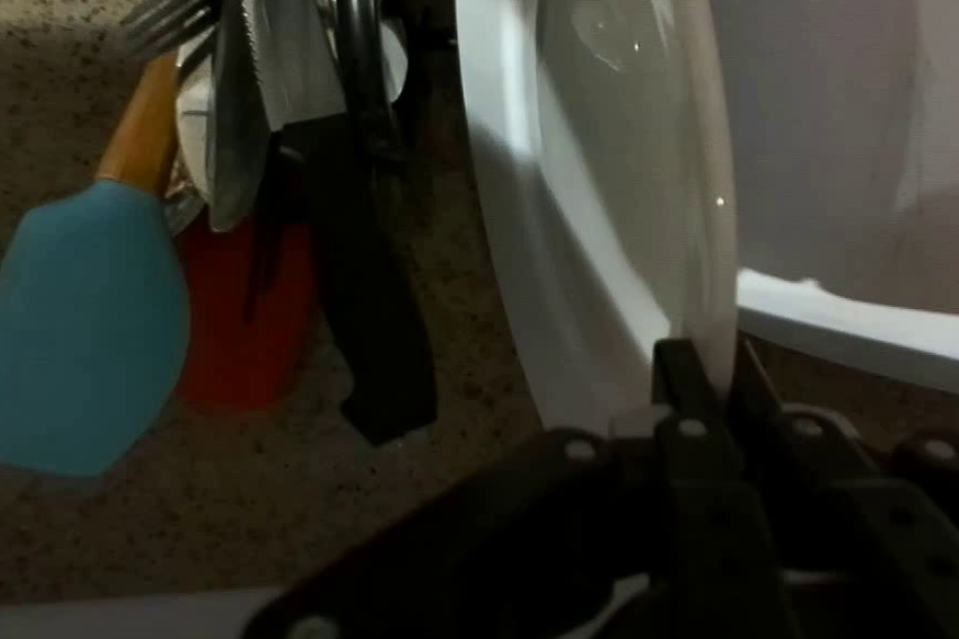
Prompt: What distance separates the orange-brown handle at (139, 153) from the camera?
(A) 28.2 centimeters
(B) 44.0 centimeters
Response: A

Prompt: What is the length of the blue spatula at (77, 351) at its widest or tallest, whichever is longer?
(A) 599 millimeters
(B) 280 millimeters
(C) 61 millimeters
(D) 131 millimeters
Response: D

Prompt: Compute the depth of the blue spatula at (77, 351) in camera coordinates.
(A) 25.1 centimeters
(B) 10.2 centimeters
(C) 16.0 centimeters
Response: A

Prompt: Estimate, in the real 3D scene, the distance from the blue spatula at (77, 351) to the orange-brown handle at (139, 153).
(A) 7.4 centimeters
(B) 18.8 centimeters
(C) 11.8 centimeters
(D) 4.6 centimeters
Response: A

